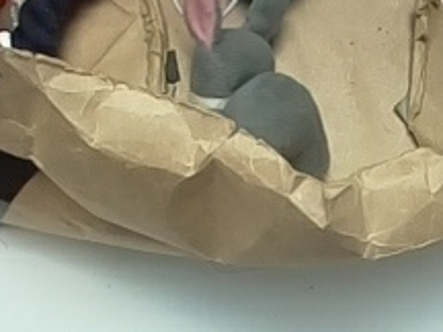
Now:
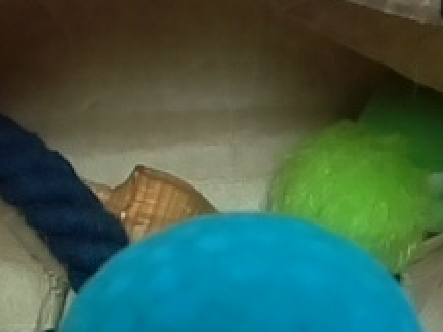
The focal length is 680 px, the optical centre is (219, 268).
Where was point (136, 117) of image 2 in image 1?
out of view
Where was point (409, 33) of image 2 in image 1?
out of view
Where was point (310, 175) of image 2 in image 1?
out of view
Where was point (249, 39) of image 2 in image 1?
out of view
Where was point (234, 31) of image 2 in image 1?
out of view
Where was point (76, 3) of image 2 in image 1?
out of view
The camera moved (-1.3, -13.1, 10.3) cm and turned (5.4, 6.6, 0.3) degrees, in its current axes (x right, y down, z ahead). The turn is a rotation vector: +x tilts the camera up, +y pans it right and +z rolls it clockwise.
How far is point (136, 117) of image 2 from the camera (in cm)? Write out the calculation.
Same point in image 1: out of view, so can't triangulate
Depth ≈ 19.8 cm
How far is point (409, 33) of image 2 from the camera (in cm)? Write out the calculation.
Same point in image 1: out of view, so can't triangulate
Depth ≈ 14.3 cm
